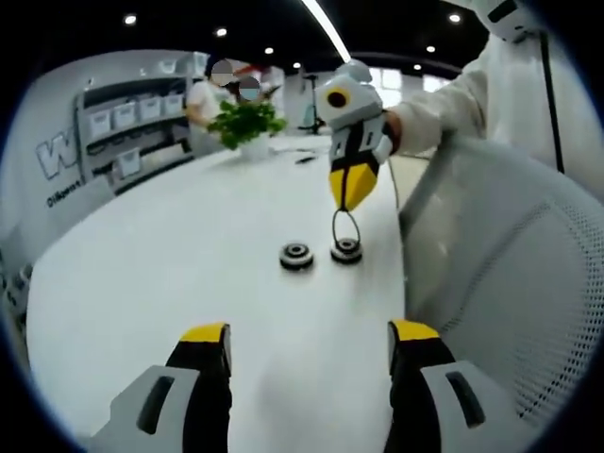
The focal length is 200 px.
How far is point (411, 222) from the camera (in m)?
0.36
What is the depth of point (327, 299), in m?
0.20
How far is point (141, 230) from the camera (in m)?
0.35
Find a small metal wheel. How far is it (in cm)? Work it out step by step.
Location: (296, 257)
Edges: (279, 256), (312, 256)
Apparent span = 312 − 279 = 33 px
Real span ≈ 4.0 cm
Depth = focal length × real span ÷ apparent span = 200 × 4.0 ÷ 33 = 24.2 cm
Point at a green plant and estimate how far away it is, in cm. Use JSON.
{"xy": [240, 123], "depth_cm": 74.5}
